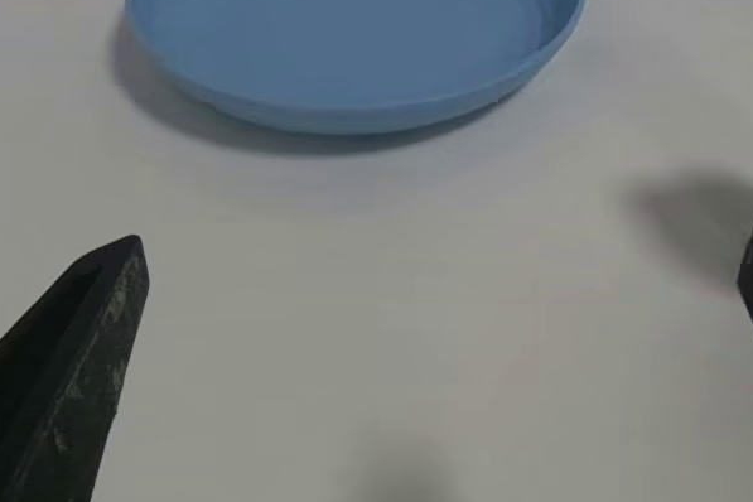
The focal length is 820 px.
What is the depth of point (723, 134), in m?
0.311
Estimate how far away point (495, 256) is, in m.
0.273
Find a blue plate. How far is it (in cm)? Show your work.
Position in the image: (352, 6)
Opposite edges: (128, 8), (580, 8)
Apparent span = 580 - 128 = 452 px
True span ~ 19.1 cm
Depth = focal length * true span / apparent span = 820 * 19.1 / 452 = 34.7 cm
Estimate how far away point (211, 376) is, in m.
0.244
